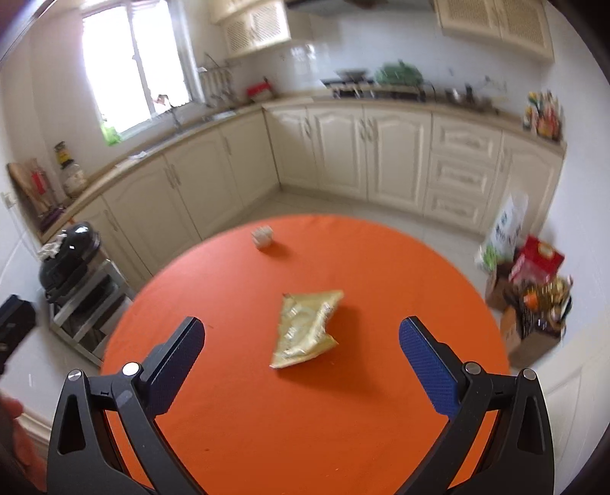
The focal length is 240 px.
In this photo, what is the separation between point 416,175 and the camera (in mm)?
1160

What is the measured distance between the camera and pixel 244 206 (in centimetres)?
165.4

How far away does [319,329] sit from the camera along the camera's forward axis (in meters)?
0.224

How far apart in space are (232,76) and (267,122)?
0.760 metres

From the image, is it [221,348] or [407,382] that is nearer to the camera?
[407,382]

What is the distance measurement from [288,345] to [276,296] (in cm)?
7.4

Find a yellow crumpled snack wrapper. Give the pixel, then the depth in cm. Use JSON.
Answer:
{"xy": [306, 327], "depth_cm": 24.4}

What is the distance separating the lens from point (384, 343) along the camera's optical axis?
223 millimetres

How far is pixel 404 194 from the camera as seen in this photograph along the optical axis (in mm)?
1290

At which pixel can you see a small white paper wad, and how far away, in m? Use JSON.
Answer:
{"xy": [262, 237], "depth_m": 0.359}

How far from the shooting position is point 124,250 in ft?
3.345

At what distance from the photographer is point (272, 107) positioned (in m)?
1.399

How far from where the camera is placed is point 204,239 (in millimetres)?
1467

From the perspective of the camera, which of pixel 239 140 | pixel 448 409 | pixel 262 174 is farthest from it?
pixel 262 174

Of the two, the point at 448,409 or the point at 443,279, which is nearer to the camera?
the point at 448,409

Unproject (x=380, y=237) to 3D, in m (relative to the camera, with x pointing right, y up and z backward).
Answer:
(0.122, 0.022, -0.342)

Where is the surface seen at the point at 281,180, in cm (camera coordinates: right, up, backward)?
(-14.4, 56.8, -183.2)

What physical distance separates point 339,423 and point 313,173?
5.249 ft

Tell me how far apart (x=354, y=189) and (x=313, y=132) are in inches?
18.31

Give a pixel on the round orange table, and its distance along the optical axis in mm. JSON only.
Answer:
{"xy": [381, 266], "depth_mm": 300}
